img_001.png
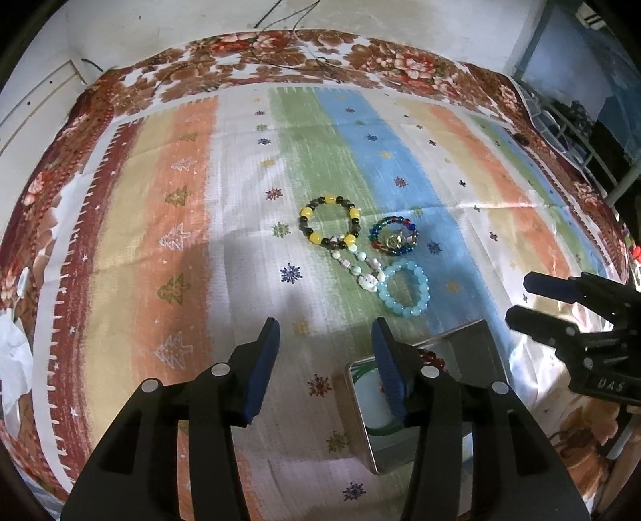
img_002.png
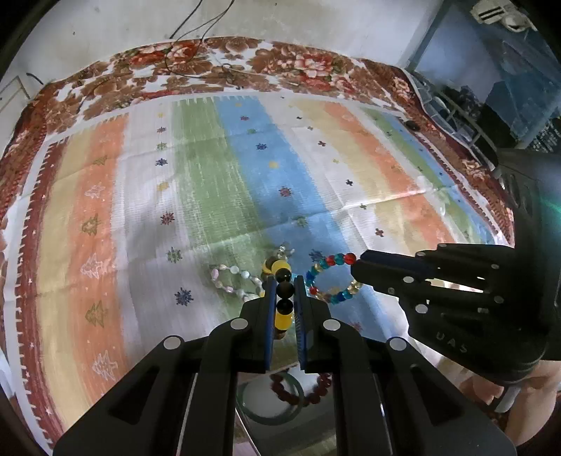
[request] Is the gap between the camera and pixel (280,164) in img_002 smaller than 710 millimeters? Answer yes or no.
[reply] Yes
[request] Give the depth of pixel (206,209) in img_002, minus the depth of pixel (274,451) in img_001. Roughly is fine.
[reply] 132 millimeters
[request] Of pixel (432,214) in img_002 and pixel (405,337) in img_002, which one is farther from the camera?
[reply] Pixel (432,214) in img_002
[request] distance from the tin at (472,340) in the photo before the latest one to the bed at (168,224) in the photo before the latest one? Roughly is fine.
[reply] Roughly 369 millimeters
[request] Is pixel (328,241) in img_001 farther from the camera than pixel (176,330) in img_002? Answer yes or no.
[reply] Yes
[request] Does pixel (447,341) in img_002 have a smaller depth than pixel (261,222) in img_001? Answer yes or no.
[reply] Yes
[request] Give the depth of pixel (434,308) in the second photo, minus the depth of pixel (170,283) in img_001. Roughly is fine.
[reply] -143 millimeters
